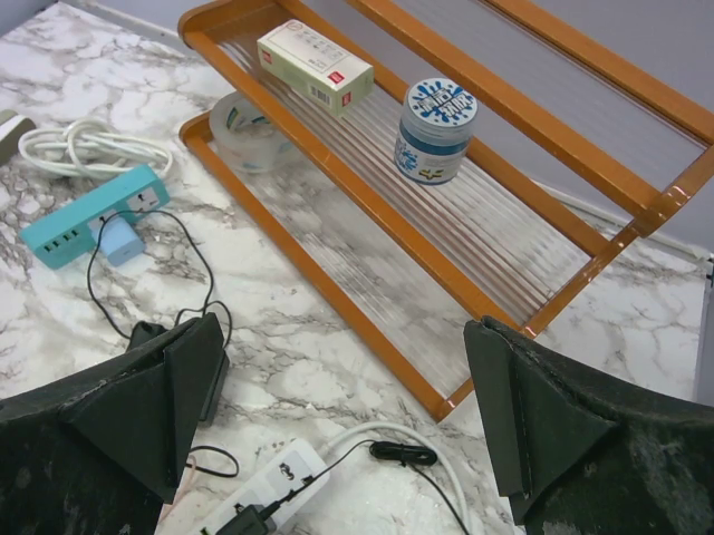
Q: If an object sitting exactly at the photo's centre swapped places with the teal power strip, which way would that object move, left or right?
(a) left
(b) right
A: a
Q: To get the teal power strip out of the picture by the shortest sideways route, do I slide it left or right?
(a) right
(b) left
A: b
